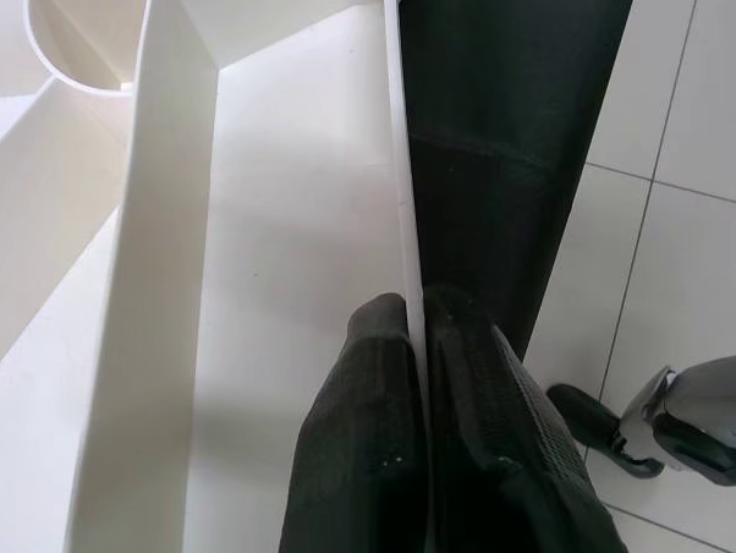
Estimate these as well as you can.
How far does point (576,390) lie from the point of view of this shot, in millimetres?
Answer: 822 millimetres
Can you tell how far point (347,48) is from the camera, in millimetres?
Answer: 179 millimetres
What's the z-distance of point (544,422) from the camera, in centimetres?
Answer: 6.2 centimetres
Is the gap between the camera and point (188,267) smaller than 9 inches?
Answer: yes
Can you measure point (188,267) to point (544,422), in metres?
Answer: 0.122 metres
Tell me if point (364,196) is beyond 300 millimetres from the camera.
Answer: no
